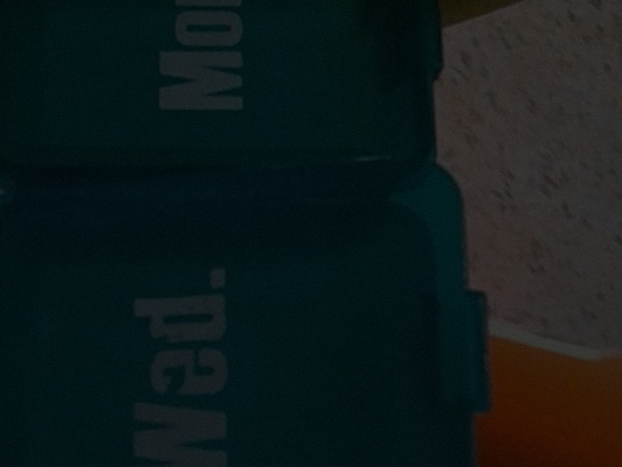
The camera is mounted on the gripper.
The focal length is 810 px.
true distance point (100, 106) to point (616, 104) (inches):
10
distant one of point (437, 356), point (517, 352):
point (517, 352)
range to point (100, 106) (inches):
3
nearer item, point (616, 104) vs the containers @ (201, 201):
containers @ (201, 201)
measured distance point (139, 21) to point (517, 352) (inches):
6
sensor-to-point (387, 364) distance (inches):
3
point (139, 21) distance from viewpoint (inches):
3
